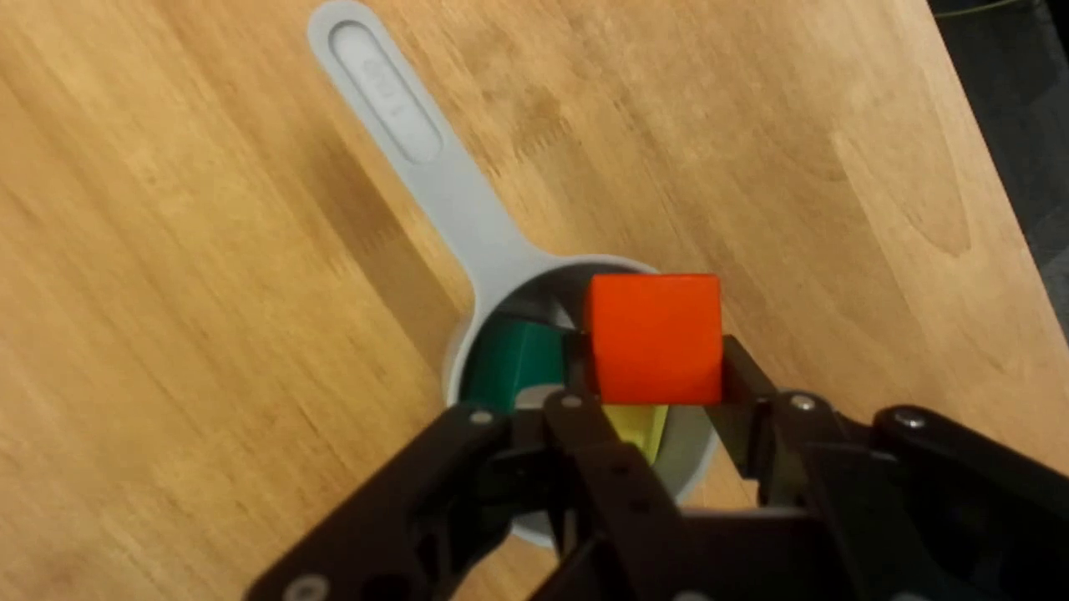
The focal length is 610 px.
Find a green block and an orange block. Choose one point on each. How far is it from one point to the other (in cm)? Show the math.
Green block: at (518, 358), depth ≈ 17.5 cm
Orange block: at (655, 340), depth ≈ 14.9 cm
Difference in the image plane ≈ 3.5 cm
Depth difference = 17.5 − 14.9 = 2.6 cm
Distance = √(difference in the image plane² + depth difference²) = √(3.5² + 2.6²) = 4.4 cm
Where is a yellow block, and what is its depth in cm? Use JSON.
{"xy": [639, 425], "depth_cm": 17.8}
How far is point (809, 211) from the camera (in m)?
0.259
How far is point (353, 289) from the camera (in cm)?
21.5
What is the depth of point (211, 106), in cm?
19.9
